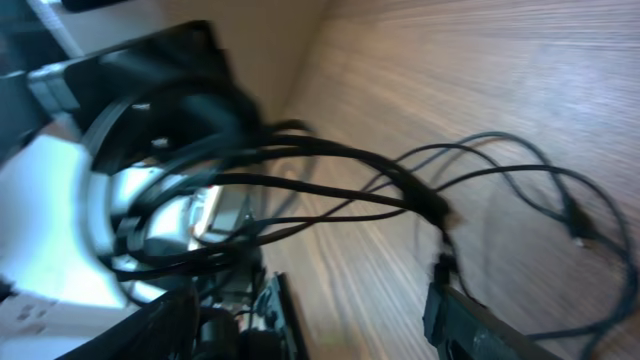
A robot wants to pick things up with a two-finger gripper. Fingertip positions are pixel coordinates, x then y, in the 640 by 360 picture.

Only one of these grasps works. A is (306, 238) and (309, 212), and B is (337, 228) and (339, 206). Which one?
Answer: A

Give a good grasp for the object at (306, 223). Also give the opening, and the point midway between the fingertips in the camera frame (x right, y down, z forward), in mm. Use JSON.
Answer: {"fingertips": [[322, 230], [324, 209]], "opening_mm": 33, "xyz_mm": [11, 64, 506]}

